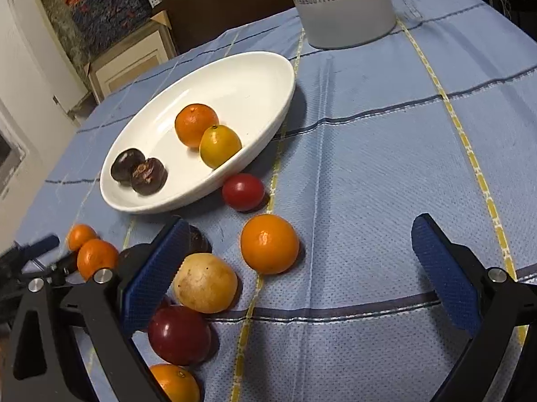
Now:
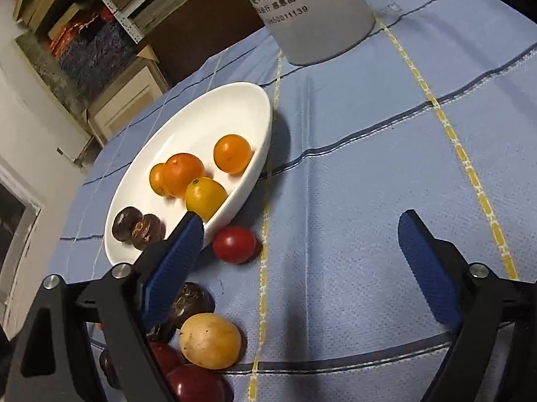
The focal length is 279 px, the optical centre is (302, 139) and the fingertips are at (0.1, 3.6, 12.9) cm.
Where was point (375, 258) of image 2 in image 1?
[380, 216]
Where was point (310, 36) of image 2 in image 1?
[336, 23]
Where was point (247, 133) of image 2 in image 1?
[267, 95]
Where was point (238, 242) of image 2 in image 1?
[248, 188]
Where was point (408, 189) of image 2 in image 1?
[415, 161]
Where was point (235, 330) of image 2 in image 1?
[233, 273]
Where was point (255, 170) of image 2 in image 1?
[271, 129]
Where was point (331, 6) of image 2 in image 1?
out of view
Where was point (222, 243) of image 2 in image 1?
[232, 187]
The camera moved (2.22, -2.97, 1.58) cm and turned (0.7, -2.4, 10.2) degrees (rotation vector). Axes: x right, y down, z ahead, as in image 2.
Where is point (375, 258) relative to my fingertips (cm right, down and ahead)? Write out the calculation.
Match in image 1: (380, 216)
Lens distortion: too large to triangulate
Estimated depth ≈ 15.1 cm
Right of the camera ≈ 4.4 cm
Down from the camera ≈ 7.1 cm
From the fingertips = (right, down, depth) - fingertips = (4.4, 7.1, 15.1) - (0.1, 3.6, 12.9) = (4.3, 3.5, 2.2) cm
Between the fingers? no
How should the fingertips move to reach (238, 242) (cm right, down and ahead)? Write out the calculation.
Match in image 1: (248, 188)
Lens distortion: too large to triangulate
Estimated depth ≈ 18.4 cm
Right of the camera ≈ -4.5 cm
Down from the camera ≈ 7.2 cm
From the fingertips = (right, down, depth) - fingertips = (-4.5, 7.2, 18.4) - (0.1, 3.6, 12.9) = (-4.6, 3.6, 5.5) cm
Between the fingers? no
